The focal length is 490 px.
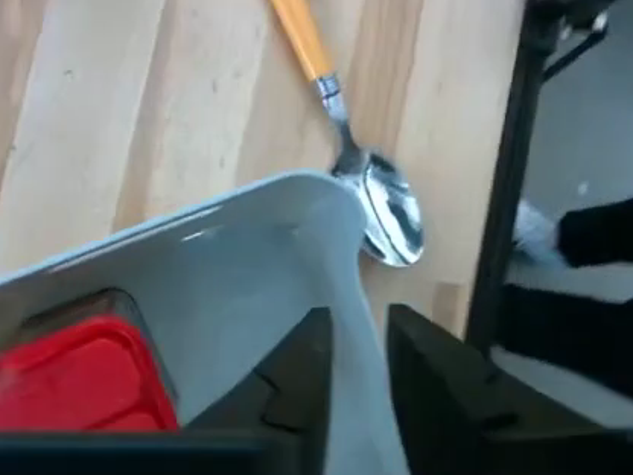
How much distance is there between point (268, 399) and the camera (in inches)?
2.56

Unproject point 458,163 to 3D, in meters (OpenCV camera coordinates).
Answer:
(0.077, -0.040, 0.268)

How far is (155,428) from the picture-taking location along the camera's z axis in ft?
0.439

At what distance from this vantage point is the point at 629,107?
1.439m

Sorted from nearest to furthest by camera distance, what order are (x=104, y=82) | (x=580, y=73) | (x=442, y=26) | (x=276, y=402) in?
(x=276, y=402), (x=104, y=82), (x=442, y=26), (x=580, y=73)

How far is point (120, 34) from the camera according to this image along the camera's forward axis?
0.209 metres

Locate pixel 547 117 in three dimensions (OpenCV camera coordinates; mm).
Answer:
(624, -323, 1333)

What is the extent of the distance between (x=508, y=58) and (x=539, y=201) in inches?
45.34

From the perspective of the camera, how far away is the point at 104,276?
0.641ft

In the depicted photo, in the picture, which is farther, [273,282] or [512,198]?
[512,198]

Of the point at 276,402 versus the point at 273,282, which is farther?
the point at 273,282

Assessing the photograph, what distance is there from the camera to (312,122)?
0.239 m

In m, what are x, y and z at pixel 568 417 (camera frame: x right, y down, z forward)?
(0.031, 0.022, 0.060)

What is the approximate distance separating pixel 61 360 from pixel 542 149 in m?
1.402

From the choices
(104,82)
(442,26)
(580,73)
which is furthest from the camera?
(580,73)

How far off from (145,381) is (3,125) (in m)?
0.130

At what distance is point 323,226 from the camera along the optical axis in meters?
0.196

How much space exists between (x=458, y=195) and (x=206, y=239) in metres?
0.137

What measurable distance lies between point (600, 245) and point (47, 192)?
1.081 metres

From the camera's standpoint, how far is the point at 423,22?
260 millimetres

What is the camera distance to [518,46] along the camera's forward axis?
0.923ft

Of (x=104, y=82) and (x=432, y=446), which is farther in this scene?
(x=104, y=82)

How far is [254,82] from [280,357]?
17.7cm
